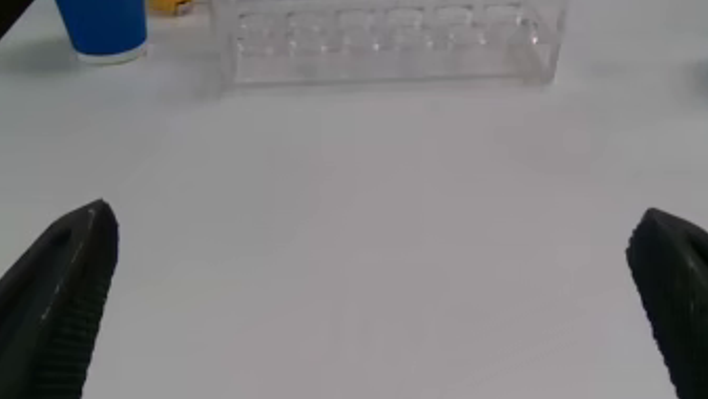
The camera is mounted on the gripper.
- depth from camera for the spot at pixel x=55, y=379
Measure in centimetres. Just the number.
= 8.7
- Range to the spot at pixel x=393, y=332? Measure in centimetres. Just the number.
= 30.1
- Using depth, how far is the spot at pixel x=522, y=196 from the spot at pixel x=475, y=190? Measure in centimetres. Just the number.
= 2.5
